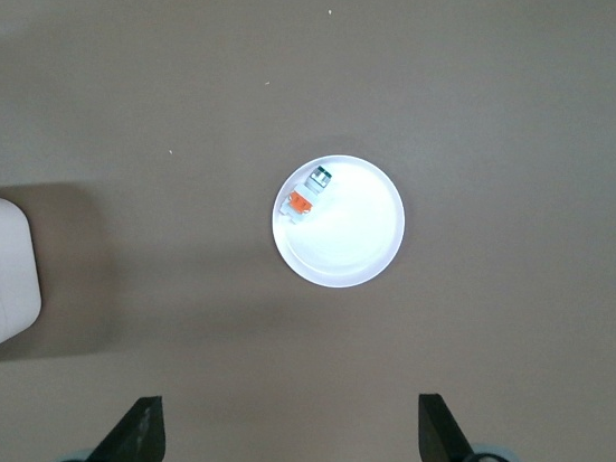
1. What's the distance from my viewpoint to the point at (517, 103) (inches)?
Approx. 23.5 inches.
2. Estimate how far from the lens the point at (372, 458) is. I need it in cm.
Approx. 64.5 centimeters.
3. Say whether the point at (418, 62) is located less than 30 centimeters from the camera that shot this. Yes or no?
No.
